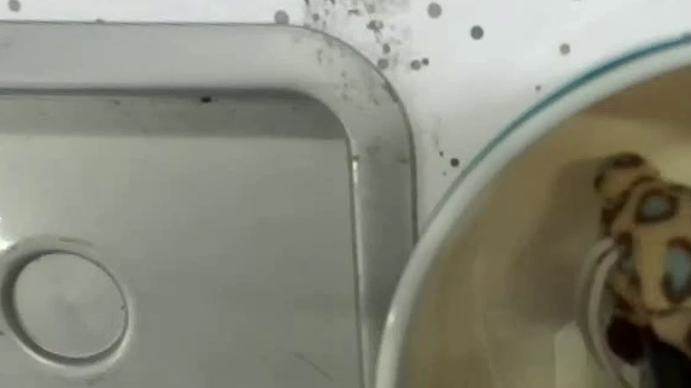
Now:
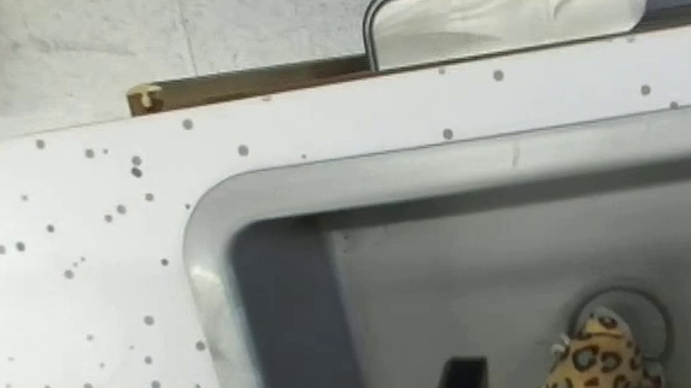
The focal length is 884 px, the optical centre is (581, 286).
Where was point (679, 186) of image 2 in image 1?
[131, 139]
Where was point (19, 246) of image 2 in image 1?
out of view
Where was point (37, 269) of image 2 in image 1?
out of view
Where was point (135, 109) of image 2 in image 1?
out of view
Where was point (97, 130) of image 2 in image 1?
out of view
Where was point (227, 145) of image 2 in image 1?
out of view
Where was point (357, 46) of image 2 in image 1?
out of view
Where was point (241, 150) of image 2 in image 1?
out of view
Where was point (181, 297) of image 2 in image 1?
out of view
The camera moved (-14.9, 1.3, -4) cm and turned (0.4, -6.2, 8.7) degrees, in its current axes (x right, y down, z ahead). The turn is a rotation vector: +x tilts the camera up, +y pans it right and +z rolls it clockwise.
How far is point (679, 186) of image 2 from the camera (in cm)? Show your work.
Match in image 1: (131, 139)
Lens distortion: small
Without the rotation = (131, 139) rotated by (-0.4, 6.2, -8.7) degrees = (230, 212)
Disparity in x = 230 − 679 = -449 px
Pixels from centre = 230 − 581 = -351 px
Depth = (focal length × move right − pixels from centre × move ahead) / disparity = (884 × (-14.9) − (-351) × (-4)) / (-449) = (-13171.6 − 1404) / (-449) = -14575.6 / (-449) = 32.5 cm
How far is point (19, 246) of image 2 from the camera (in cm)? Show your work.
Match in image 1: out of view, so can't triangulate
Depth by eye ≈ 27.5 cm
